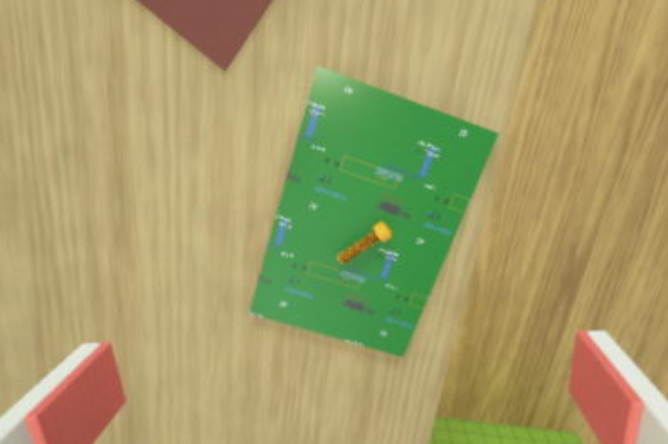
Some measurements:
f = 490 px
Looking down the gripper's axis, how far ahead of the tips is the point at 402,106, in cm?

In the pointing direction, the distance still to close between the jaws and the point at 402,106 is 29.8 centimetres.

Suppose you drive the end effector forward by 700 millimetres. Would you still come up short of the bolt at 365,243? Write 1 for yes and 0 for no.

0

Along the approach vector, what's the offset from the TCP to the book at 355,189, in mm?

The book at 355,189 lies ahead of the gripper tips, along the gripper axis, by 299 millimetres.

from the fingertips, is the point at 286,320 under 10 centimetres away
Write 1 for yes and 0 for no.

0

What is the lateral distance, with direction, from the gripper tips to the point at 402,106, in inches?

The TCP must translate sideways to align with the point at 402,106, by 1.1 inches right.

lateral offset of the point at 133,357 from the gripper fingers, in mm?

The off-center distance of the point at 133,357 from the gripper centerline is 228 millimetres left.

